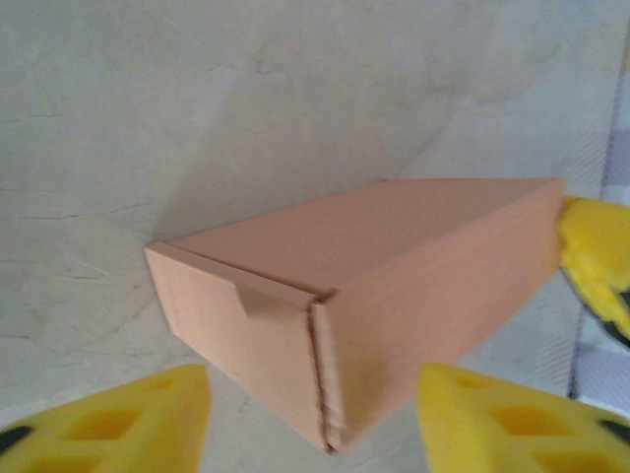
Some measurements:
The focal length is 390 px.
Would the point at 615,276 be more than 30 cm from the camera in this shot?
no
What's the range from the camera to the point at 411,158?
26.1 cm
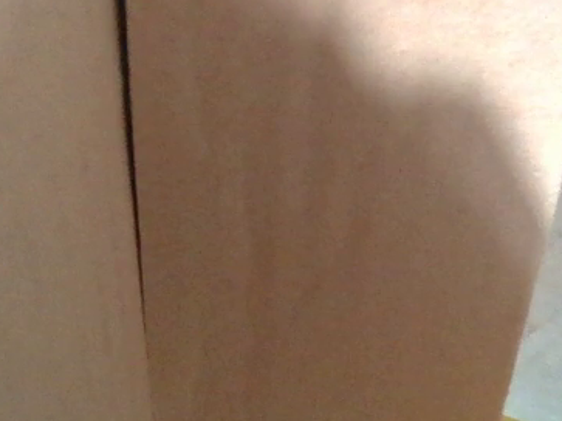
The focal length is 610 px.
Would the point at 435,364 be more than 4 cm from the camera in this shot?
yes
What's the range from the camera to the point at 172,387?
6.7 cm
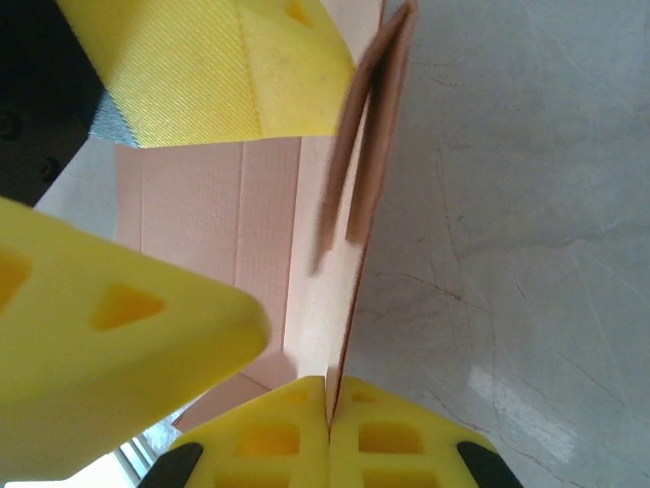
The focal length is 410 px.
Would the point at 429,344 be more than 11 cm from the camera in this shot?
yes
What's the range from the camera to the point at 358,48?
16.8 cm
